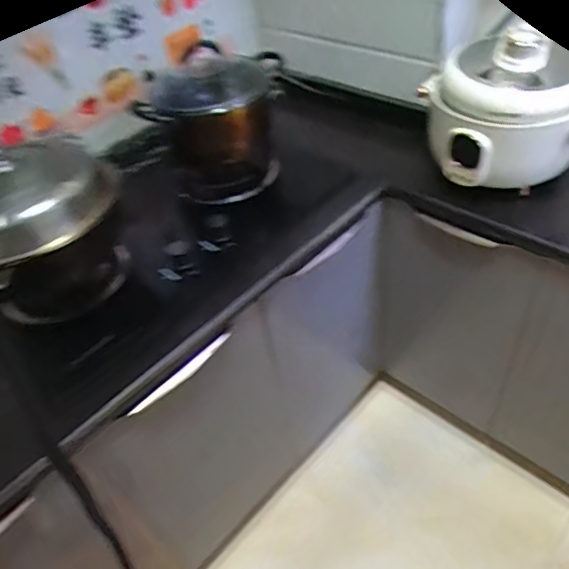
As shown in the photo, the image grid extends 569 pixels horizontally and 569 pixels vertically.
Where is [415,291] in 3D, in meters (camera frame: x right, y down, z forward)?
(0.354, 0.018, 1.403)

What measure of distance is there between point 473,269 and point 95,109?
100.4 centimetres

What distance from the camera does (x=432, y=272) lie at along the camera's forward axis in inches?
53.87

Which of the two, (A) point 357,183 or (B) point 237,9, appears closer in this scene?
(A) point 357,183

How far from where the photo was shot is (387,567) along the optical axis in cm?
123.0

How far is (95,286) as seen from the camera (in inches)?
36.11

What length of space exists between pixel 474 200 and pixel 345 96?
0.434 meters

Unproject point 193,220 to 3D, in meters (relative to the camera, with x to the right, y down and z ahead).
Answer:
(-0.179, -0.126, 1.022)

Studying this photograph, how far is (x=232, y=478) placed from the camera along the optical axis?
4.342 feet

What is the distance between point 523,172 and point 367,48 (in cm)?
50.4

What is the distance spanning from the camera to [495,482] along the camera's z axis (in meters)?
1.343

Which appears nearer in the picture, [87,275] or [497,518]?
[87,275]

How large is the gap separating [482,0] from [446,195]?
1.358 feet

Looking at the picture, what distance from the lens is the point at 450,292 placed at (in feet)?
4.686

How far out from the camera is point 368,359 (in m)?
1.505

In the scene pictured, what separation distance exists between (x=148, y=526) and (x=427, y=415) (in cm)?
80.5

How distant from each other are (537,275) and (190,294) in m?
0.650

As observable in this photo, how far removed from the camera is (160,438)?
3.876 ft

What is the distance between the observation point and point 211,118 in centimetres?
97.0

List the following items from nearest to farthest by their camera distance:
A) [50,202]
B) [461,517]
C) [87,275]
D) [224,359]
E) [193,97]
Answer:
[50,202]
[87,275]
[193,97]
[224,359]
[461,517]

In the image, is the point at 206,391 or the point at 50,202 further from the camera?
the point at 206,391

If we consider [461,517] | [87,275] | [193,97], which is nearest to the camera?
[87,275]

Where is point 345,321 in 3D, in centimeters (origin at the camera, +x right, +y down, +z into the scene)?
(14.9, 9.2, 127.2)
